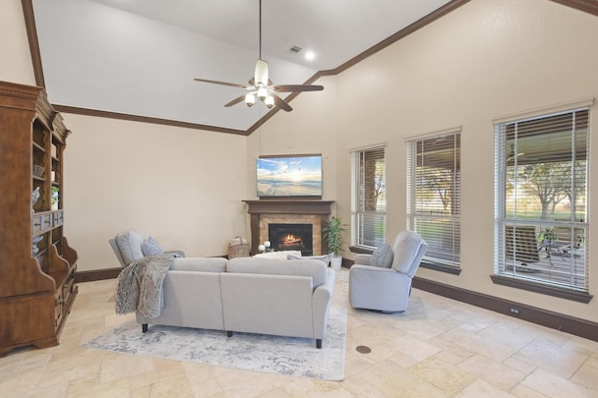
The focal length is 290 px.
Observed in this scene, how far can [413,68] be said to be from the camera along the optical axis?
485 centimetres

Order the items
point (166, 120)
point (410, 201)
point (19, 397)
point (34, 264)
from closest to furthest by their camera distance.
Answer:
point (19, 397) → point (34, 264) → point (410, 201) → point (166, 120)

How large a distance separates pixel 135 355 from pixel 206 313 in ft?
2.35

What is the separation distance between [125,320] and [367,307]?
3024mm

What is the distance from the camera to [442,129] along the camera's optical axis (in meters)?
4.45

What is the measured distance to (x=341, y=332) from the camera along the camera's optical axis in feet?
10.6

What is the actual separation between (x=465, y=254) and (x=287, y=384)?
3.17 m

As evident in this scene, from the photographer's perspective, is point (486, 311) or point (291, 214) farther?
point (291, 214)

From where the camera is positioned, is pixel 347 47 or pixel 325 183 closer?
pixel 347 47

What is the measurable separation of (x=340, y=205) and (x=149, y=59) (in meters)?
4.52

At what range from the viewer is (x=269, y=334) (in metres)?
3.11

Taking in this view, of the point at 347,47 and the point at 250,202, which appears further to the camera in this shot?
the point at 250,202

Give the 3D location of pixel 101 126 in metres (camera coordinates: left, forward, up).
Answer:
(3.75, 5.50, 1.38)

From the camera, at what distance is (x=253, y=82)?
3.71 m

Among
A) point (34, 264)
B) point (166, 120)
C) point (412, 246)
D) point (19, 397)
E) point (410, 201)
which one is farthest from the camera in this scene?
point (166, 120)

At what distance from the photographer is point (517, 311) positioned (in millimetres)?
3613

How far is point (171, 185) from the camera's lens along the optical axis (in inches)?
249

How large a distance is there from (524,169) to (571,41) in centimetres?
141

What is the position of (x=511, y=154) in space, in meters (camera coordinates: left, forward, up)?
(-2.70, 3.75, 0.56)

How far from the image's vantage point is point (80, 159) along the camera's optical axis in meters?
5.31

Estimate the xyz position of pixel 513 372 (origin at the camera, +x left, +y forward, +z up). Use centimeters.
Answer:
(-182, 249, -147)

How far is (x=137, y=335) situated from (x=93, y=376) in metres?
0.75

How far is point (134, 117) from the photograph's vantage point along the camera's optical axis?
5.80m
